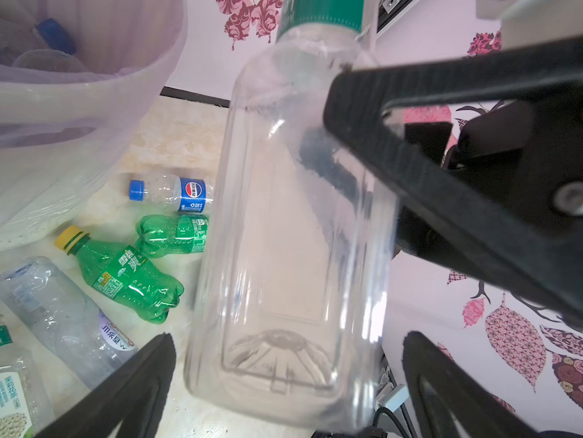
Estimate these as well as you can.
Question: distance from the blue Pepsi bottle at (193, 194) to the green bottle at (123, 276)?
(a) 15.6 cm (b) 7.4 cm
Answer: a

Question: the blue Pepsi bottle at (193, 194) or the green bottle at (123, 276) nearer to camera
(a) the blue Pepsi bottle (b) the green bottle
Answer: b

Question: Give me the range from the camera to the spot at pixel (528, 33).
(a) 7.0 cm (b) 4.8 cm (c) 10.2 cm (d) 3.3 cm
Answer: c

Question: Estimate how far from the lens the spot at pixel (111, 324) is.
(a) 29.3 cm (b) 45.2 cm
Answer: a

Question: the spot at pixel (435, 75) further than 3 cm from cam
(a) No (b) Yes
Answer: b

Question: From where this photo was taken, how far away is the spot at pixel (1, 302)?
(a) 25.4 cm (b) 15.8 cm (c) 65.9 cm (d) 41.0 cm
Answer: a

Question: Camera-to-spot at pixel (454, 396) range?
(a) 3.4 cm (b) 9.5 cm (c) 4.8 cm (d) 6.8 cm
Answer: d

